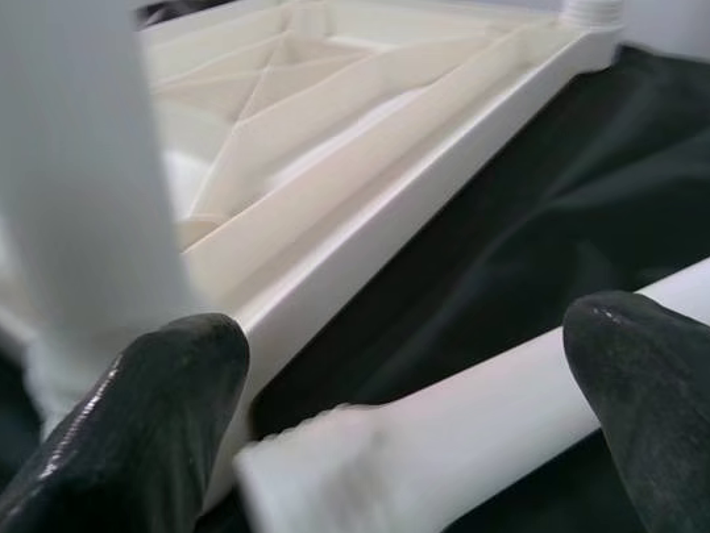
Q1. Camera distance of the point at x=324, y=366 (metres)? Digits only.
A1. 0.185

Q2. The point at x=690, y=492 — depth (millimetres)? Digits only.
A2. 66

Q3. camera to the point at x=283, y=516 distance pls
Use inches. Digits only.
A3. 4.5

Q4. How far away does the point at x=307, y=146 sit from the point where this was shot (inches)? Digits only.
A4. 11.8

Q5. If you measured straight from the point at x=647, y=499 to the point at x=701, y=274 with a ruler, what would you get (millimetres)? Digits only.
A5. 134

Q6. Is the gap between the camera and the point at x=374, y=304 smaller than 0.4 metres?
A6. Yep

